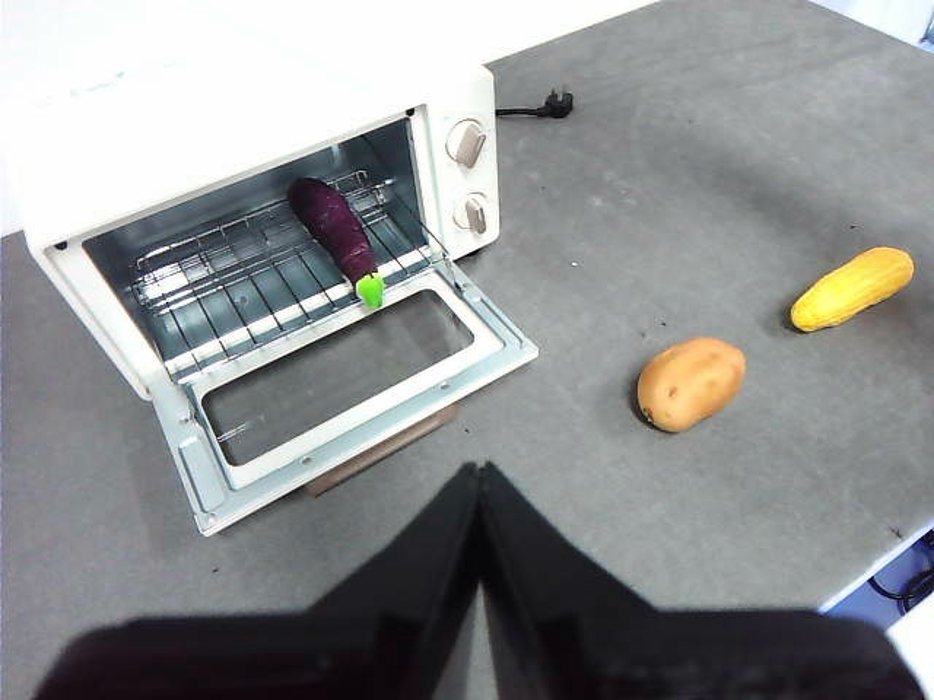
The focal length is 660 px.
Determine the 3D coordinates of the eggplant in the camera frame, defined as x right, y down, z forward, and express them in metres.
-0.138, -0.126, 0.573
